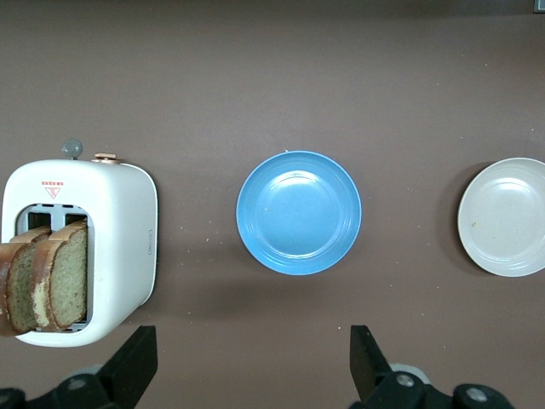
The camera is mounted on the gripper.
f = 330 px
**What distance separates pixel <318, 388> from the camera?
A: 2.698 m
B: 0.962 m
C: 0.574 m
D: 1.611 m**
C

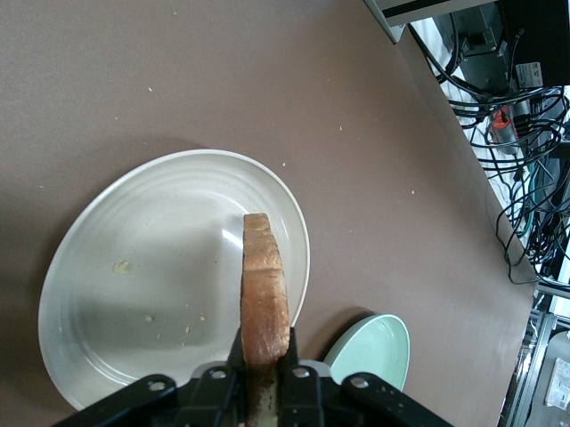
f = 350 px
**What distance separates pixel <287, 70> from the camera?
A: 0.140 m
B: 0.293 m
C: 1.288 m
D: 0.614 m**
B

